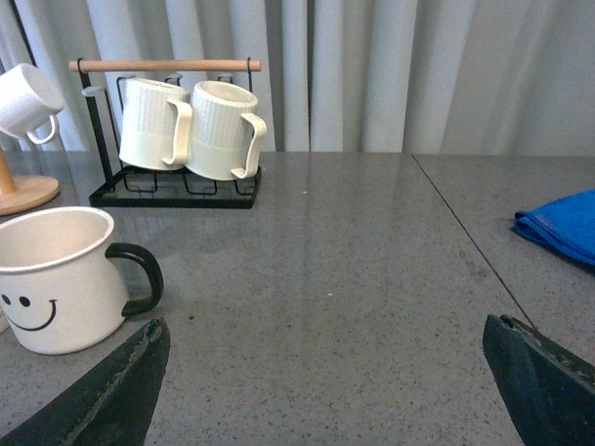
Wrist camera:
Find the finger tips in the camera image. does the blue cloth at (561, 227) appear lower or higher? higher
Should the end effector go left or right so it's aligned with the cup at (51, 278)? left
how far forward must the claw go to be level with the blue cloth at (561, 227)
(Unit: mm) about 282 mm
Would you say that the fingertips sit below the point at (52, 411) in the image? no
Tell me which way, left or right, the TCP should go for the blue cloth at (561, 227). right
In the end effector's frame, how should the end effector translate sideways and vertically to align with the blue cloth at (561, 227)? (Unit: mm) right: 284 mm; down: 123 mm
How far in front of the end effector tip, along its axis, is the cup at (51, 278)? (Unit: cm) about 12.5 cm
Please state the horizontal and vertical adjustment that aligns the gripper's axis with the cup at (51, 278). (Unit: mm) left: 157 mm; down: 76 mm
